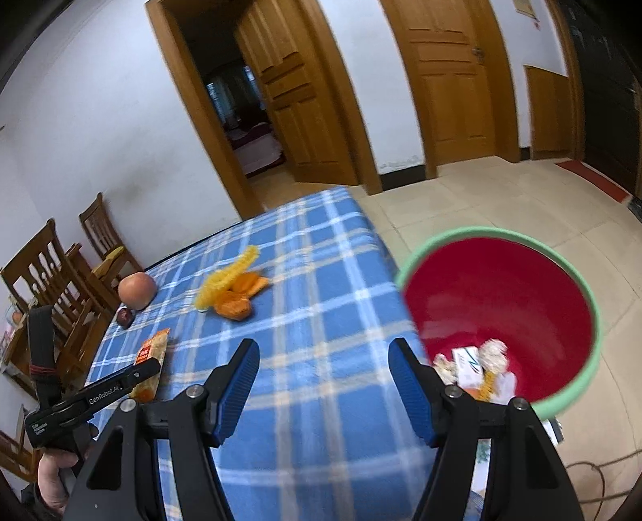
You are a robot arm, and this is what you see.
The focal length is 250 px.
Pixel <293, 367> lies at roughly 20 cm from the camera.
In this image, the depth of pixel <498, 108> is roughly 138 cm.
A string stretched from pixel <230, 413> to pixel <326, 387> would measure 11 cm.
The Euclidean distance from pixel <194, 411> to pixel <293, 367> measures 14 cm.
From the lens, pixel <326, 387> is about 17 cm away.
